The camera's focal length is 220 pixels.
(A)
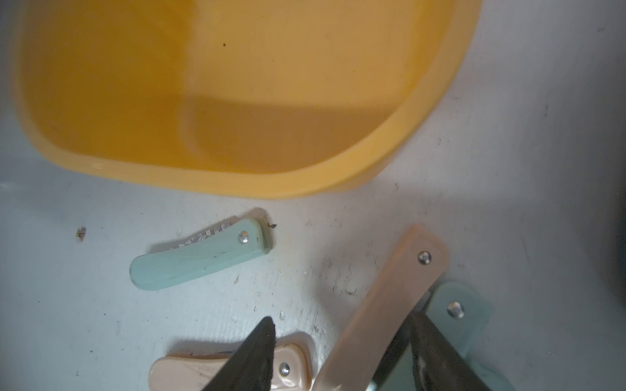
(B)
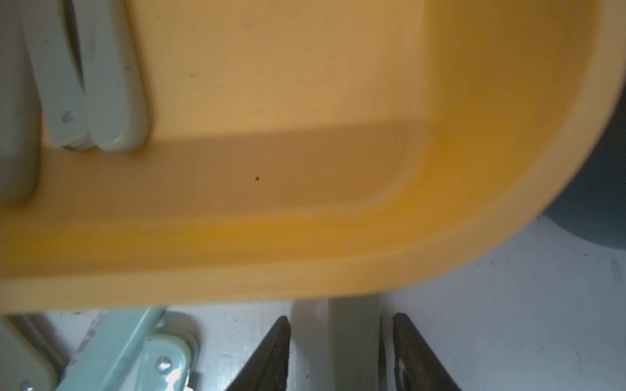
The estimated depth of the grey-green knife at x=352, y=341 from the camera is 94 mm.
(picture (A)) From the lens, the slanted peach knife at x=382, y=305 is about 99 mm away.
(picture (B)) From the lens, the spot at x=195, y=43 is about 106 mm away.
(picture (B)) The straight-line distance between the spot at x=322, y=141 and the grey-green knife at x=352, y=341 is 83 mm.
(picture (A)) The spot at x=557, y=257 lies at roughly 92 mm from the camera.
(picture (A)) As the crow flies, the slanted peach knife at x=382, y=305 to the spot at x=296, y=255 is 48 mm.
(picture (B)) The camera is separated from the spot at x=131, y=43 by 104 mm.
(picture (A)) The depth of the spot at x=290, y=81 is 128 mm.
